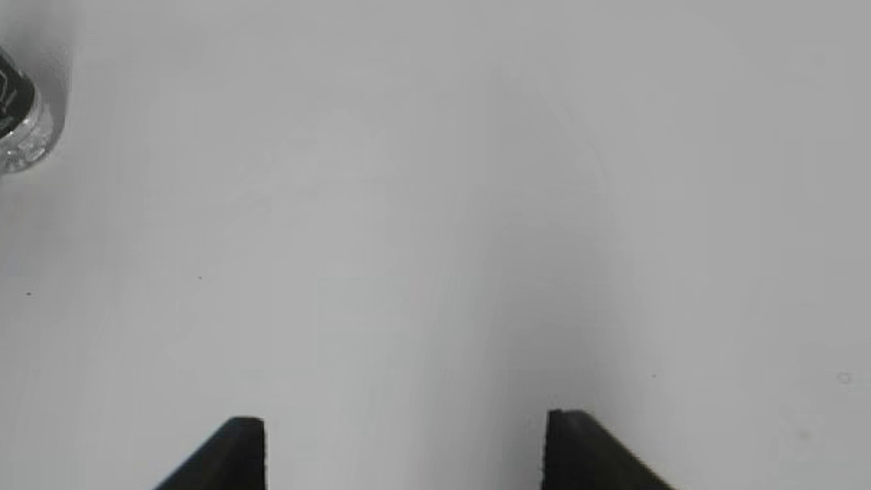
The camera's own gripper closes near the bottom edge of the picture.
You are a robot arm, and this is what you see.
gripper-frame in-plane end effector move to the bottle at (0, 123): 8.7 inches to the left, then 0.3 inches up
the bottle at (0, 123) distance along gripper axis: 12.5 inches
